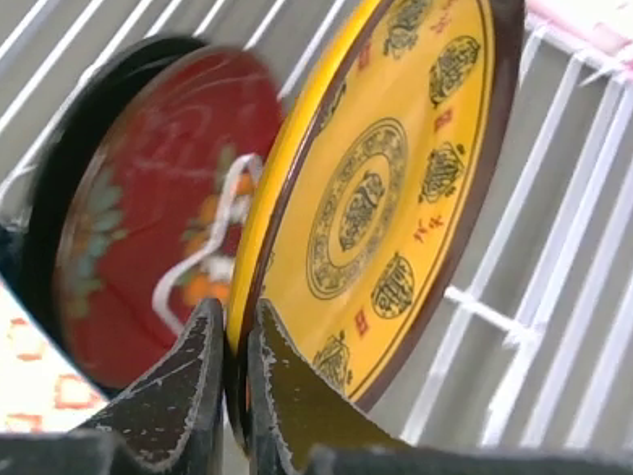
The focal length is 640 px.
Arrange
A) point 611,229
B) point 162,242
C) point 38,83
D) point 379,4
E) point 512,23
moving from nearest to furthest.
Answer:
point 379,4
point 512,23
point 162,242
point 38,83
point 611,229

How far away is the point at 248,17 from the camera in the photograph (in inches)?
15.52

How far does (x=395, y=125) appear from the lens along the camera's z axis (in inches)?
7.56

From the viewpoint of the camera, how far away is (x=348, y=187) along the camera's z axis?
181 millimetres

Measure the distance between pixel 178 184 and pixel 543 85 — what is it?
278mm

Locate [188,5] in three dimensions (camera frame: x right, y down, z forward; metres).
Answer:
(-0.080, -0.144, 0.386)

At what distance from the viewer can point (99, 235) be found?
0.24m

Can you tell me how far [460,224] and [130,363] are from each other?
154 mm

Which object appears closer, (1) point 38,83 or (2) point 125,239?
(2) point 125,239

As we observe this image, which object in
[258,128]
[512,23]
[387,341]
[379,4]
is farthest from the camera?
[258,128]

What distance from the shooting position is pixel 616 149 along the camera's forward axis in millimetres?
437

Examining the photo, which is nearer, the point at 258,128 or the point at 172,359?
the point at 172,359

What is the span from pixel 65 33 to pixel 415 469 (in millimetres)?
388

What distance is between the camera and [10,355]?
198 mm

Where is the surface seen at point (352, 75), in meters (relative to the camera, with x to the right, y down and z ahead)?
(0.008, -0.040, 0.157)

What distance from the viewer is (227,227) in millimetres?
325

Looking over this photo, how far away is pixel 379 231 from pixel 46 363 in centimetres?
11.7

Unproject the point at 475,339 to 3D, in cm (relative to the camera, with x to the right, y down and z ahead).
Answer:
(9.2, 5.9, 38.2)

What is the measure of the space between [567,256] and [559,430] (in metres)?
0.10

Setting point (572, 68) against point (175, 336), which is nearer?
point (175, 336)

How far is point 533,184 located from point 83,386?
313 millimetres

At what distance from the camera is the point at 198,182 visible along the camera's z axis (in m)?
0.28

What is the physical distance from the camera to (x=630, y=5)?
0.40m
